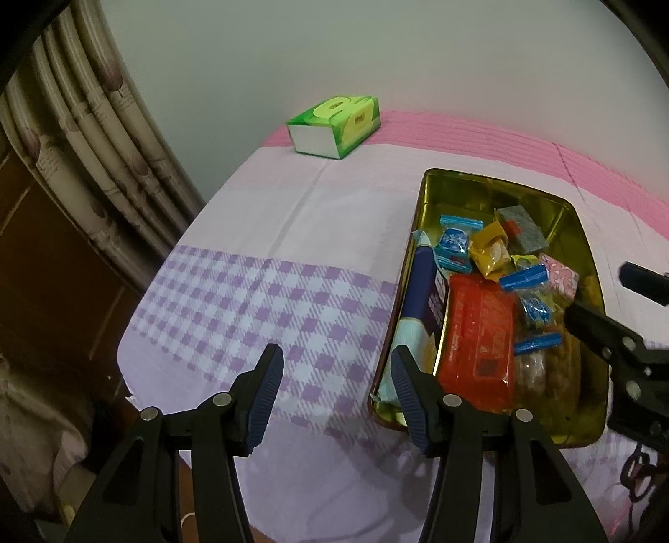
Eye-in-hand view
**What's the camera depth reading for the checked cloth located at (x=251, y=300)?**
24.5 centimetres

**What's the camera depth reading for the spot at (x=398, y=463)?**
14.5 centimetres

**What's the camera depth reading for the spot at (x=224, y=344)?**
22.5 centimetres

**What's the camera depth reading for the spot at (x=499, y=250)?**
18.0 centimetres

